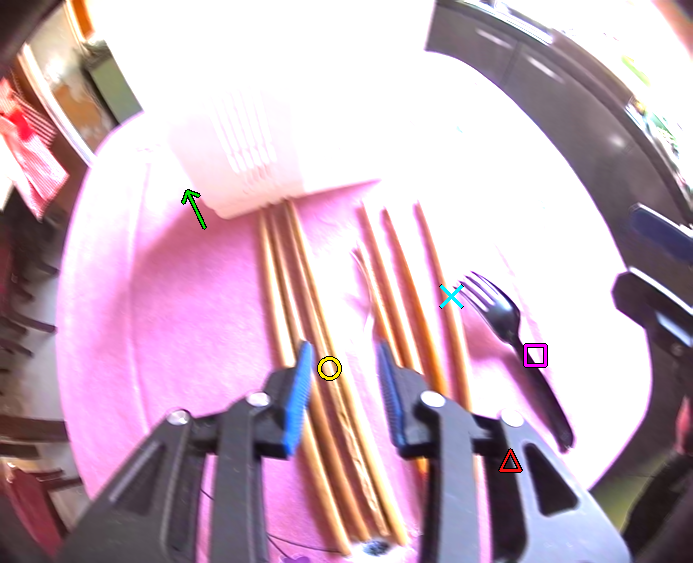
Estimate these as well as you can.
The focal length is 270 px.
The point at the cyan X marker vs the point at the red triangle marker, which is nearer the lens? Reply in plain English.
For the point at the cyan X marker versus the point at the red triangle marker, closer to the camera is the point at the red triangle marker.
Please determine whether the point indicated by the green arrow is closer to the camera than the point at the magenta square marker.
no
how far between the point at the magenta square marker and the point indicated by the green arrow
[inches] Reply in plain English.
The distance of the point at the magenta square marker from the point indicated by the green arrow is about 11.5 inches.
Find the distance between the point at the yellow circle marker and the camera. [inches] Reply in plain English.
The photo places the point at the yellow circle marker at a depth of 5.5 inches.
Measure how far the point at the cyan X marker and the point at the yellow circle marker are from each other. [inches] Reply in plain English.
The point at the yellow circle marker lies at a distance from the point at the cyan X marker of about 3.3 inches.
